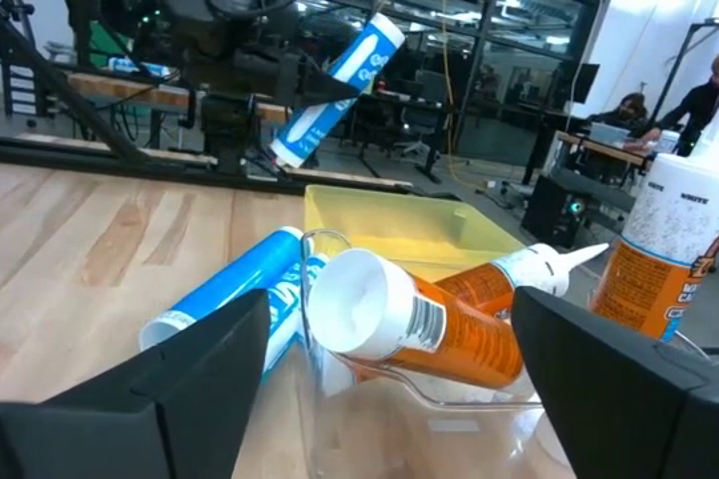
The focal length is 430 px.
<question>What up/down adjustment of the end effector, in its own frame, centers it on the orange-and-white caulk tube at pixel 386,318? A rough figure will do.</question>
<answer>down 4 cm</answer>
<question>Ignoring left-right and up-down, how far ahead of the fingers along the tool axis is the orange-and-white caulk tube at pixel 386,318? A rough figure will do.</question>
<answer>6 cm</answer>
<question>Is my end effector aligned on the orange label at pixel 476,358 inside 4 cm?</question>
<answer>no</answer>
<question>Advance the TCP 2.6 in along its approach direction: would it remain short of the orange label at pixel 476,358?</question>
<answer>yes</answer>
